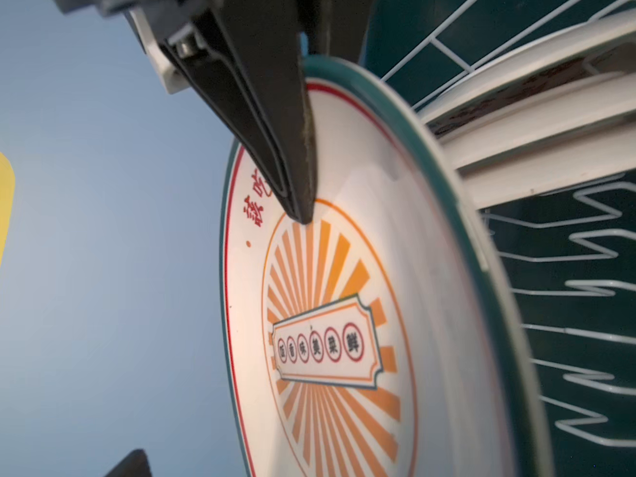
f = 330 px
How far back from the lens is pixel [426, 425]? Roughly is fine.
Measured from the camera, pixel [426, 425] is 87 mm away.
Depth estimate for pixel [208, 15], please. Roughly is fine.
In this image, the depth of pixel [208, 15] is roughly 82 mm.
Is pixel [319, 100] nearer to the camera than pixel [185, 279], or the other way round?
Between pixel [185, 279] and pixel [319, 100], the lens is nearest to pixel [319, 100].
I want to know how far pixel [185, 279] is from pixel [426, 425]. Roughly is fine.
The actual distance between pixel [185, 279] and pixel [426, 425] is close to 436 mm.
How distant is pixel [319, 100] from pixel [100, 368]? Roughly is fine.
The distance from pixel [100, 368] to pixel [319, 100] is 458 mm.
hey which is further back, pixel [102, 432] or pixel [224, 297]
Of pixel [102, 432] and pixel [224, 297], the more distant from the viewpoint is pixel [102, 432].
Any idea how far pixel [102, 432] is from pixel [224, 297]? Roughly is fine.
The real-world distance between pixel [102, 432] and pixel [224, 297] is approximately 343 mm.
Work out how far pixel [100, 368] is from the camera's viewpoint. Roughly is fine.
In this image, the depth of pixel [100, 368] is roughly 397 mm.
